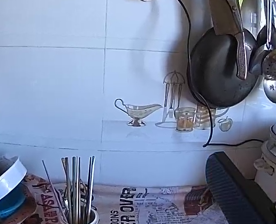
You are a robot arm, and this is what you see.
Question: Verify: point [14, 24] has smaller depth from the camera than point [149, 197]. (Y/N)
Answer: Y

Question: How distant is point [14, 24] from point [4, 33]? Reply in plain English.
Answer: The direct distance between point [4, 33] and point [14, 24] works out to 4.1 cm.

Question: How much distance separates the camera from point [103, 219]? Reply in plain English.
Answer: From where the picture was taken, point [103, 219] is about 67.8 cm away.

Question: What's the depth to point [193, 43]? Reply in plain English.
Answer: Seen from the camera, point [193, 43] lies at a depth of 68.0 cm.

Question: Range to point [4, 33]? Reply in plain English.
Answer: From where the picture was taken, point [4, 33] is about 60.2 cm away.

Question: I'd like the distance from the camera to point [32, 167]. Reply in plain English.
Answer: In camera coordinates, point [32, 167] has a depth of 72.5 cm.

